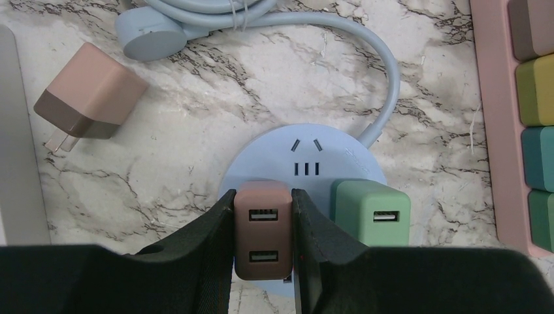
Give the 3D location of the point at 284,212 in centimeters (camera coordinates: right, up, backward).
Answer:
(0.2, -2.2, -12.1)

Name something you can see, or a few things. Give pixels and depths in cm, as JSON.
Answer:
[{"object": "loose pink-brown plug", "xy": [87, 98], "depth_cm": 14.0}, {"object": "brown two-port USB plug", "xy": [262, 229], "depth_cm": 12.0}, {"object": "round blue socket hub", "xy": [306, 154], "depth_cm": 16.6}, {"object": "green USB plug", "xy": [370, 212], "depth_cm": 12.8}]

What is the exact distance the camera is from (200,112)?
7.37 inches

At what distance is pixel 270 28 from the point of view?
0.189 meters

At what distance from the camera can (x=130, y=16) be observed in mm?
147

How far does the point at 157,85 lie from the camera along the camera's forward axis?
0.183 meters

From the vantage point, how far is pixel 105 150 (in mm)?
182

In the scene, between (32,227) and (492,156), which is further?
(492,156)

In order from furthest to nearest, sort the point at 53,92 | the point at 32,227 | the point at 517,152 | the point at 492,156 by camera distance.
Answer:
the point at 492,156 → the point at 517,152 → the point at 32,227 → the point at 53,92

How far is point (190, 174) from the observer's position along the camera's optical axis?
0.190 meters

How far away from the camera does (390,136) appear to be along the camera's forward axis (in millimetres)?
204

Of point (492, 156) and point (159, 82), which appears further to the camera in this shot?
point (492, 156)

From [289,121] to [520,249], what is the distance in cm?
18.9

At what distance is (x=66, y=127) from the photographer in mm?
140

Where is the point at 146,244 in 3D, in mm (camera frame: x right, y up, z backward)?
(-90, -57, -190)

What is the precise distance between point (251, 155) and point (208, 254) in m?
0.102

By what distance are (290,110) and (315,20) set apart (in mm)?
62

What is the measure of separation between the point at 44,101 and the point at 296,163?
132 mm
